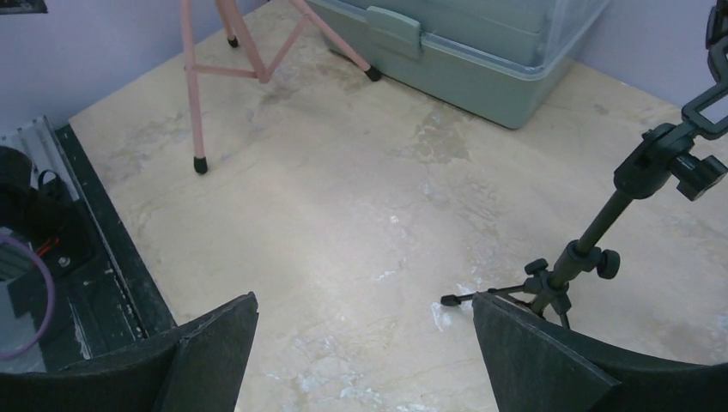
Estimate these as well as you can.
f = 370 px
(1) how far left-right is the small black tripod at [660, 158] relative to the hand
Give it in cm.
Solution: Roughly 13.7 cm to the right for the small black tripod at [660, 158].
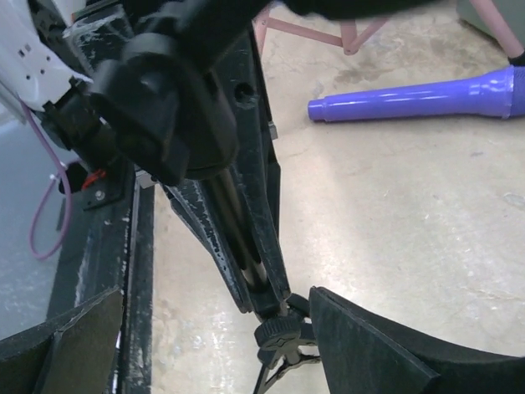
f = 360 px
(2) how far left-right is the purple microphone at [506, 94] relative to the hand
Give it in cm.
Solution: Roughly 27.6 cm to the right for the purple microphone at [506, 94].
